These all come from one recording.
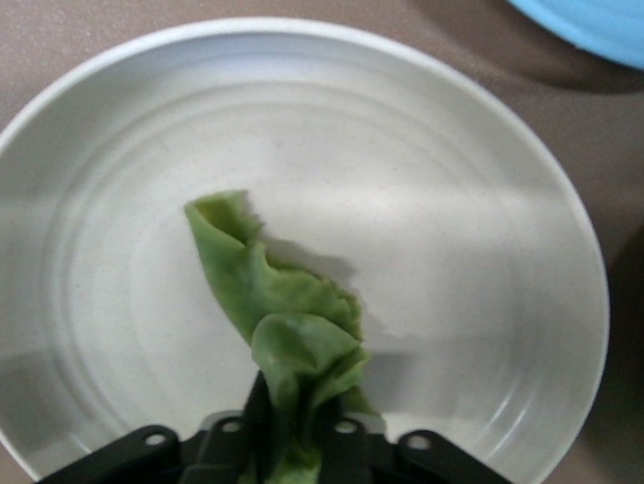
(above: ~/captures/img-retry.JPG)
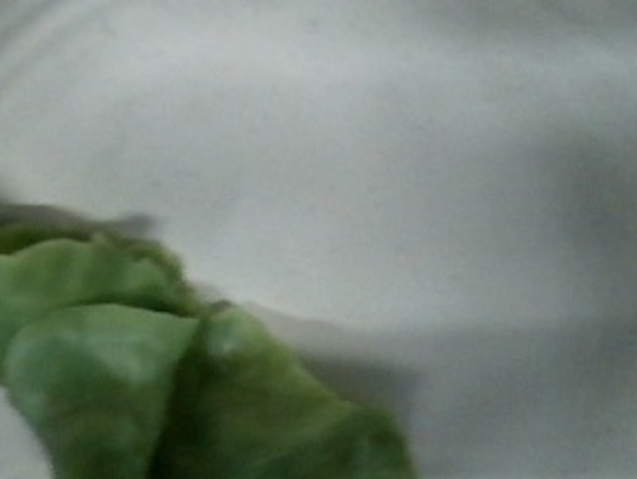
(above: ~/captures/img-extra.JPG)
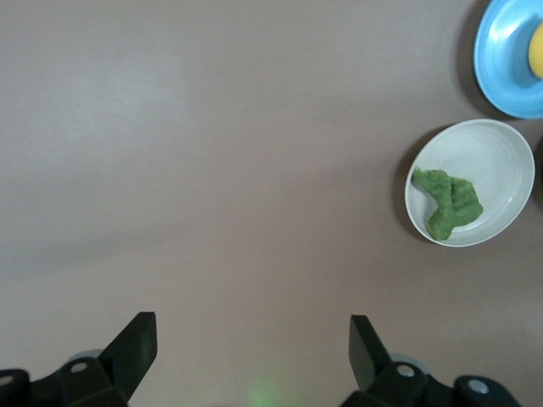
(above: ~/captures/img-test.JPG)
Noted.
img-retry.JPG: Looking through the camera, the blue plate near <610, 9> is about 101 mm away.
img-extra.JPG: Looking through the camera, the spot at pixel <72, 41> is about 142 mm away.
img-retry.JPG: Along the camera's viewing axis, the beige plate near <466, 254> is 137 mm out.
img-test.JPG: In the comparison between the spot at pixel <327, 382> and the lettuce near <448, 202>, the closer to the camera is the lettuce near <448, 202>.
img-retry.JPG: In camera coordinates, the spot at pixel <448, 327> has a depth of 147 mm.
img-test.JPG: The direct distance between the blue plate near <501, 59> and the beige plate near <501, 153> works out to 133 mm.
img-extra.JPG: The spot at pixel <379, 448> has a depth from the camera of 176 mm.
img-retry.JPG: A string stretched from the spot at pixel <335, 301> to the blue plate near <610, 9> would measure 106 mm.
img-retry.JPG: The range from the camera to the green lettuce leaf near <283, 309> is 136 mm.
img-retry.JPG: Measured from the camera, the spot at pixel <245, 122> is 125 mm away.
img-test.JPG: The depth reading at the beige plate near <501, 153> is 495 mm.
